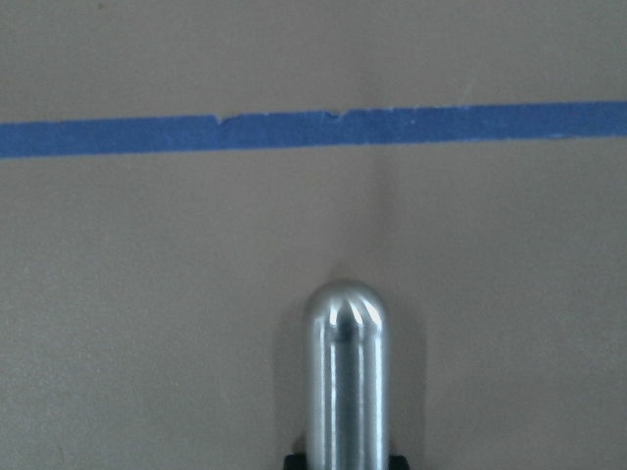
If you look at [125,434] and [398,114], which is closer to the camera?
[398,114]

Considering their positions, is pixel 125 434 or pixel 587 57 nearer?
pixel 587 57

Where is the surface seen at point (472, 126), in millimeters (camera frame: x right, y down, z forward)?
(45, -32, 129)

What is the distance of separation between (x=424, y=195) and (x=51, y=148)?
0.108 m

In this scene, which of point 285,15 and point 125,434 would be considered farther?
point 125,434

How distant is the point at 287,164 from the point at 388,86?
0.035 metres

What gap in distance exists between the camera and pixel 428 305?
0.141 meters

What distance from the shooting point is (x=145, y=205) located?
0.439 feet

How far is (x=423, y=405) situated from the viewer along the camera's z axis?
0.489 ft

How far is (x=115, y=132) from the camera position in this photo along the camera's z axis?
0.423 feet

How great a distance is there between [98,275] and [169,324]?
0.086 ft

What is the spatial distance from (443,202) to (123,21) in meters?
0.102

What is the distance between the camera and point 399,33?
0.123 metres

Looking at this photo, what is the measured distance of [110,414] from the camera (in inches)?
5.87

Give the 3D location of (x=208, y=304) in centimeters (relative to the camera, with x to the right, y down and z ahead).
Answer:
(-3.3, 2.0, 14.1)

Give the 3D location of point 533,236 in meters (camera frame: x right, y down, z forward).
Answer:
(0.066, 0.000, 0.137)

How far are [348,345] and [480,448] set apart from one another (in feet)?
0.210

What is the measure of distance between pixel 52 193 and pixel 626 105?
0.547ft

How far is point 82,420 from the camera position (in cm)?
15.0

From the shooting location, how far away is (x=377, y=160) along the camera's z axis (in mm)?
131

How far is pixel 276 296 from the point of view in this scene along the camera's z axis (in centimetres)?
14.0
